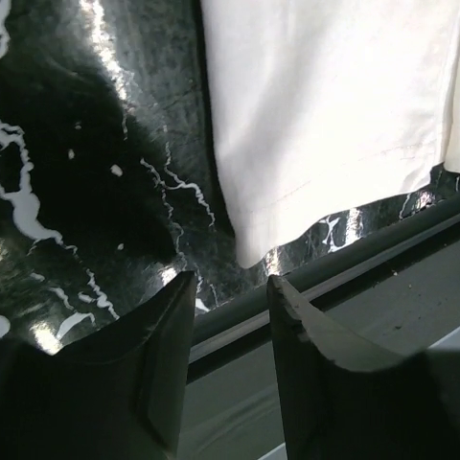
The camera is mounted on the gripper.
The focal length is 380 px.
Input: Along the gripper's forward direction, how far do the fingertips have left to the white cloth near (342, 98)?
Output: 6.2 cm
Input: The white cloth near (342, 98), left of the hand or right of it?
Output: right
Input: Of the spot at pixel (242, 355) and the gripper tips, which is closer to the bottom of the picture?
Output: the spot at pixel (242, 355)
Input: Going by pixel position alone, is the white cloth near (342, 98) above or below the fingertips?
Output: above
